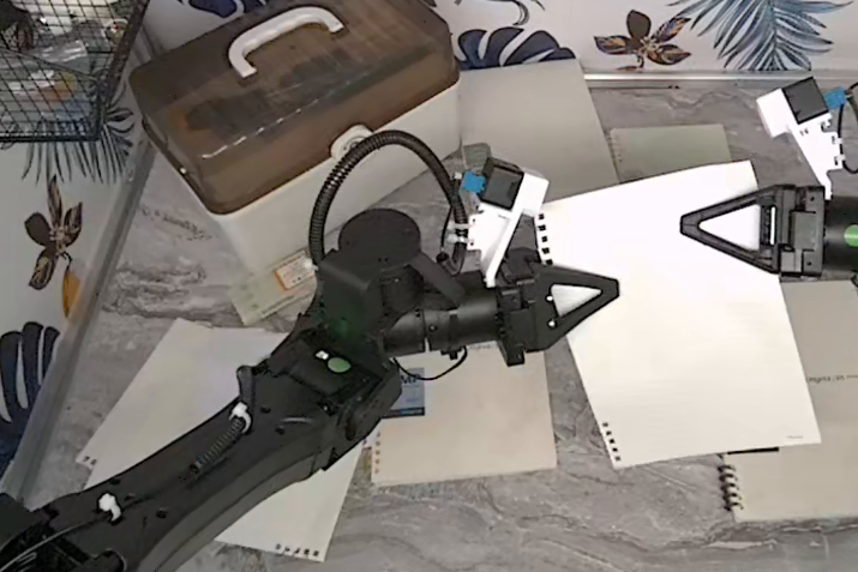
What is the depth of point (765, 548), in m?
0.853
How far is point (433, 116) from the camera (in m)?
1.032
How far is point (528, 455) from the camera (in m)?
0.899
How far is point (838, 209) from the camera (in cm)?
64.8
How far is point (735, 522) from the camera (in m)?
0.863
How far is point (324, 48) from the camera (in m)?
0.976
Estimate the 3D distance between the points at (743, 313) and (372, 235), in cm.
28.5
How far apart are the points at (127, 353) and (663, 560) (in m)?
0.610
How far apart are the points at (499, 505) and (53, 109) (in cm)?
54.8
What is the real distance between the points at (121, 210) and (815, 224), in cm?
90.4
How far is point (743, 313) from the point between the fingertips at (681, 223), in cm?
8.3
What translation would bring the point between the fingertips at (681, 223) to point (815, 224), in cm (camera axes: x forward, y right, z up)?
-6.7, 8.3, 0.2
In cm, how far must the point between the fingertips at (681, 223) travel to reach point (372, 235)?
23.5
